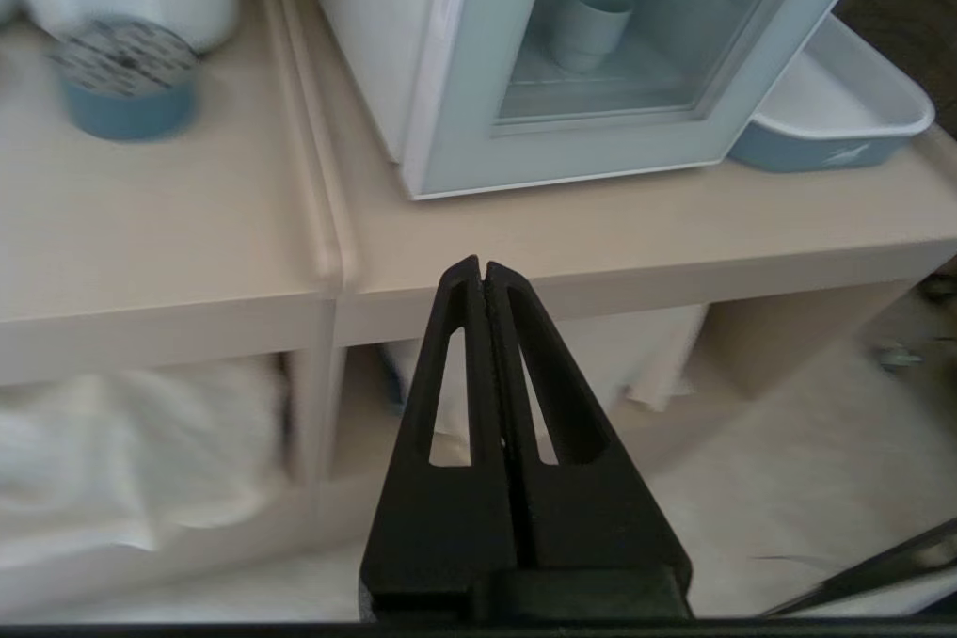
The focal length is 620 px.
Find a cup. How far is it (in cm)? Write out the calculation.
Position in the image: (589, 21)
Endpoints: (555, 16), (620, 37)
Size in pixels = sqrt((620 - 555)**2 + (37 - 16)**2) = 68 px
Real size ~ 7.1 cm
Distance = focal length * real size / size in pixels = 620 * 7.1 / 68 = 64.7 cm
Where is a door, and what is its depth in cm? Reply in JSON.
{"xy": [467, 150], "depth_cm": 54.4}
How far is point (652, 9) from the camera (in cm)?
67.5
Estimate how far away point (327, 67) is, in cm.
69.1
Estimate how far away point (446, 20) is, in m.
0.44
